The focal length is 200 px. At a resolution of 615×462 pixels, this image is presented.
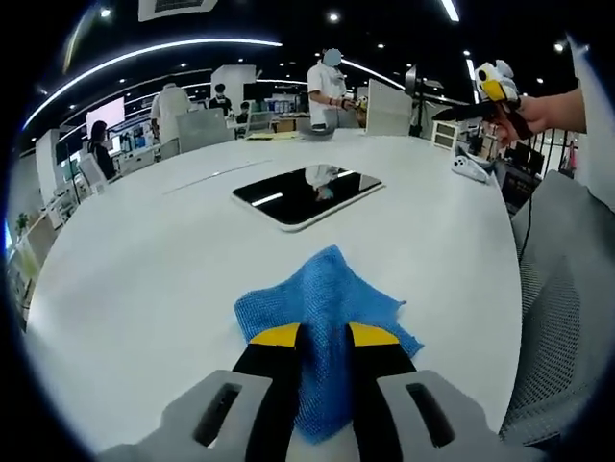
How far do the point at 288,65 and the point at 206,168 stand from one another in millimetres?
6548

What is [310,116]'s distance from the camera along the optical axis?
1.558 metres

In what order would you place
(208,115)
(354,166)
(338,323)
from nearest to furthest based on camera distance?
(338,323), (354,166), (208,115)

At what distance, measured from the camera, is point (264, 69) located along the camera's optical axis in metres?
4.665

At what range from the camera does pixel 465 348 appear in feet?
0.338

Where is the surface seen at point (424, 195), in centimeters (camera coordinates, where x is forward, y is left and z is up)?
(33.0, -19.3, 7.3)

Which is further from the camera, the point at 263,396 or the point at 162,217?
the point at 162,217

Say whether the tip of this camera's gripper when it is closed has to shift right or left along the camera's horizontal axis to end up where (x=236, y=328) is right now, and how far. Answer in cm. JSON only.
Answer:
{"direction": "left", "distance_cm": 5.5}

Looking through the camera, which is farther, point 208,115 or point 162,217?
point 208,115

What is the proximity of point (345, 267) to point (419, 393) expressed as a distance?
106 mm

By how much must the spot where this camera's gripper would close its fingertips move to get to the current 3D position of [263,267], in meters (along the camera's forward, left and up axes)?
(0.054, 0.047, 0.022)

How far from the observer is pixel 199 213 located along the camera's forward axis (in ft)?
0.859

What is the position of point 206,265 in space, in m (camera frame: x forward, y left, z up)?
(0.176, 0.110, -0.029)

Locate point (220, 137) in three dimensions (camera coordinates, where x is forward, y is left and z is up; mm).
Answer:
(1415, 821, 826)

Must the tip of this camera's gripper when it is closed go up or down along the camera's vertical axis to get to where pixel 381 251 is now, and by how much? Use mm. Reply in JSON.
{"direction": "up", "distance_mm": 34}

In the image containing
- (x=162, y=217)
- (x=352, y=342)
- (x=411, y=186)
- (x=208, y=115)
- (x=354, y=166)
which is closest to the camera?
(x=352, y=342)

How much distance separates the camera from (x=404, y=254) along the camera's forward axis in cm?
19.5

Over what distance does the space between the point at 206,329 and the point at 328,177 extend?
12.61 inches

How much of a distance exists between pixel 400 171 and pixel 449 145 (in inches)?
41.91

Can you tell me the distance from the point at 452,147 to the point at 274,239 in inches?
56.95

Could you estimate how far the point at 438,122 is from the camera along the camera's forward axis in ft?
3.500

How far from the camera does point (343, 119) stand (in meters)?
1.536

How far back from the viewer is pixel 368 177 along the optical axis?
1.226 feet

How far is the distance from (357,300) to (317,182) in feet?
0.832

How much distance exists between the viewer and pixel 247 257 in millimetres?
188

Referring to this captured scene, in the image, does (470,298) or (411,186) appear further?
(411,186)

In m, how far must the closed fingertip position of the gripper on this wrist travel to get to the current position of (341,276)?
0.033
